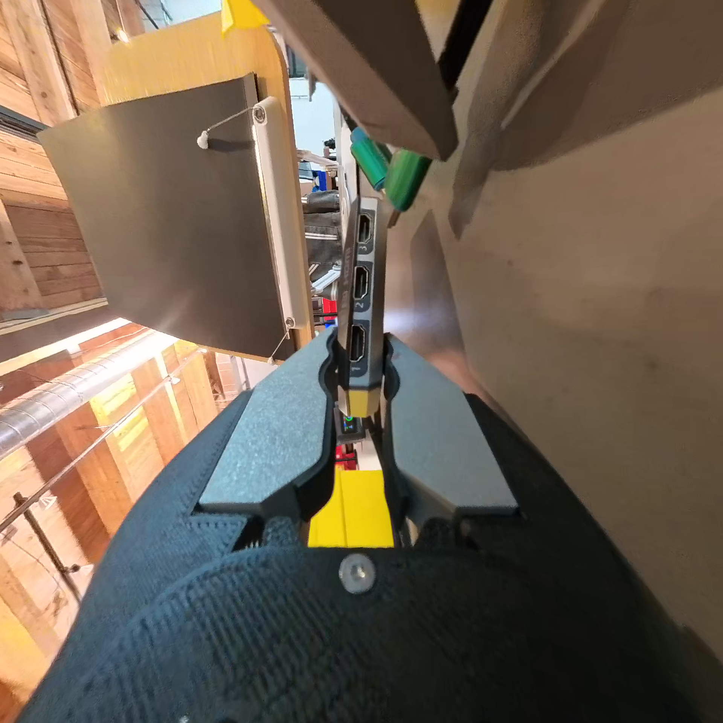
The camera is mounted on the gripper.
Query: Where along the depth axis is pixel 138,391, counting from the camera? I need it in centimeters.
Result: About 410.8 cm
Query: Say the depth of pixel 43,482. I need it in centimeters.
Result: About 274.1 cm
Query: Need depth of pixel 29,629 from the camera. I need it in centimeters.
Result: About 211.9 cm
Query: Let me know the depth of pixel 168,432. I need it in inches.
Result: About 173.1 in
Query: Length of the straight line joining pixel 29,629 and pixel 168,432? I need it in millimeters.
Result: About 2478 mm
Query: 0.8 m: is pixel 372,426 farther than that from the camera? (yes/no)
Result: No
